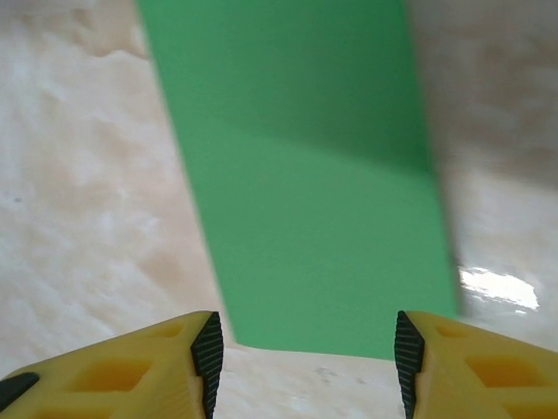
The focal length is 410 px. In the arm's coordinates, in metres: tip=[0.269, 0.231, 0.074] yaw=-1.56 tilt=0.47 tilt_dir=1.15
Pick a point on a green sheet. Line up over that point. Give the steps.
Green sheet: pixel (276, 22)
Where the gripper would land: (380, 232)
Error right in the picture: about -0.040 m
Error up in the picture: about 0.073 m
Picture right, in the arm's axes = (cos(yaw), sin(yaw)) = (cos(-1.56), sin(-1.56)) = (0.011, -1.000)
Picture up, in the arm's axes = (-sin(yaw), cos(yaw)) = (1.000, 0.011)
Move = error right * picture right + error up * picture up = -0.040 * (0.011, -1.000) + 0.073 * (1.000, 0.011) = (0.073, 0.041) m
Goal = tip + move = (0.269, 0.231) + (0.073, 0.041) = (0.342, 0.272) m
Length of the move = sqrt(0.073^2 + 0.041^2) = 0.084 m
Lined up before the move (within 0.02 m)? 0.084 >= 0.02, so no
